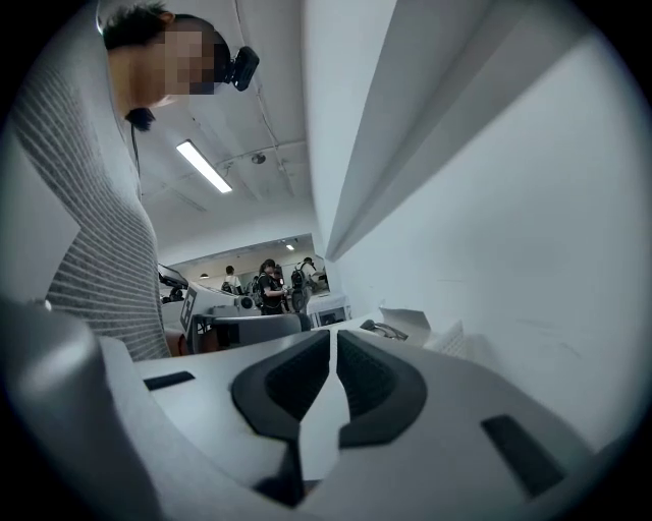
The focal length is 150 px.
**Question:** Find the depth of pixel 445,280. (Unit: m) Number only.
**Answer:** 0.3

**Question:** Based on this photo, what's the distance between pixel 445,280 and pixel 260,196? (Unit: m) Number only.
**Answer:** 4.0

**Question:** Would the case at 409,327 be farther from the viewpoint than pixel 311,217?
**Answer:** no

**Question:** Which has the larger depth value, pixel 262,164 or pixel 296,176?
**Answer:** pixel 296,176

